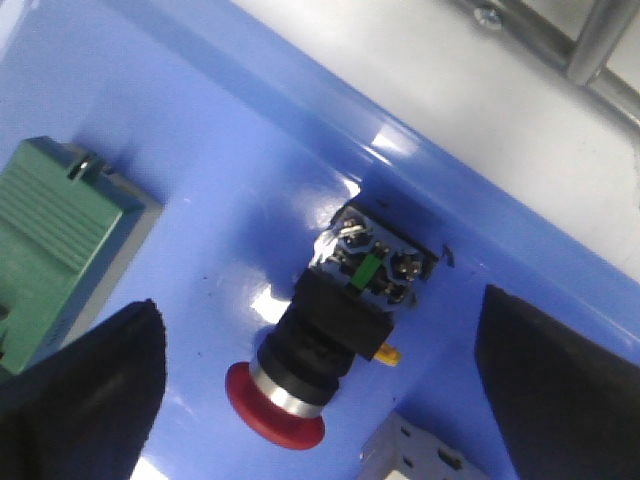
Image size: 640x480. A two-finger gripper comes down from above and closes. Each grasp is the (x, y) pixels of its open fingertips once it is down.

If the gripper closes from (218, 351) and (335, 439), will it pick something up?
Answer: Yes

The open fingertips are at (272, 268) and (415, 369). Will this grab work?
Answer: Yes

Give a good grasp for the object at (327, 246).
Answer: [[271, 266], [416, 371]]

